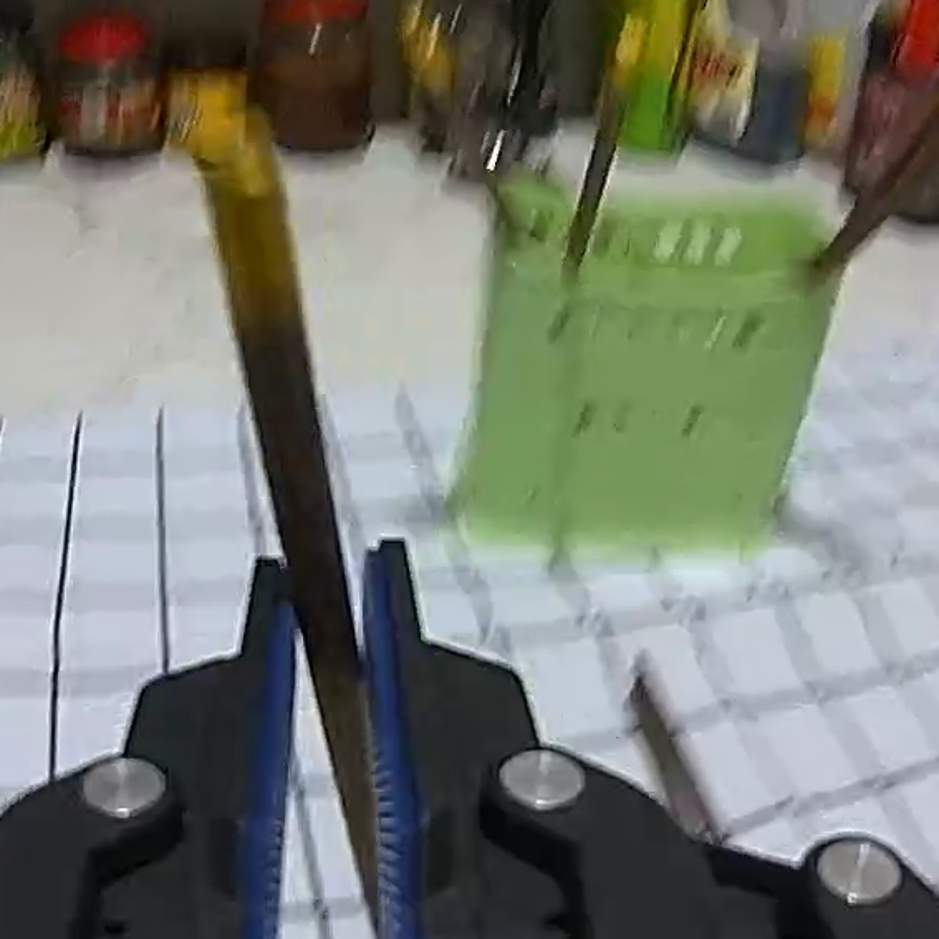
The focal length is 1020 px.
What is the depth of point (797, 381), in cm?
36.6
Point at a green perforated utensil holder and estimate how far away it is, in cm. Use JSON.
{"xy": [641, 398], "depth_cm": 37.2}
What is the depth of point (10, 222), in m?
0.709
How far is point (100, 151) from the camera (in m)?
0.790
